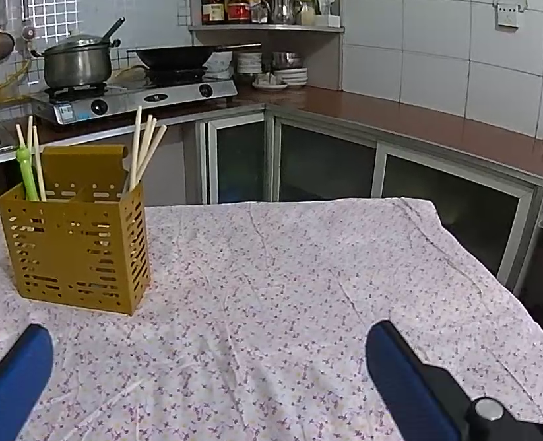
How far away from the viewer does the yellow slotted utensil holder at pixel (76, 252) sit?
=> 39.0 centimeters
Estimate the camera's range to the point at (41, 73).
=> 141.4 centimeters
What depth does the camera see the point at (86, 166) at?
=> 42.8 centimeters
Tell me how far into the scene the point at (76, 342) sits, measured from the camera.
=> 36.7 centimeters
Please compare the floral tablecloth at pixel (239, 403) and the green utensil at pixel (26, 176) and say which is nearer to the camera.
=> the floral tablecloth
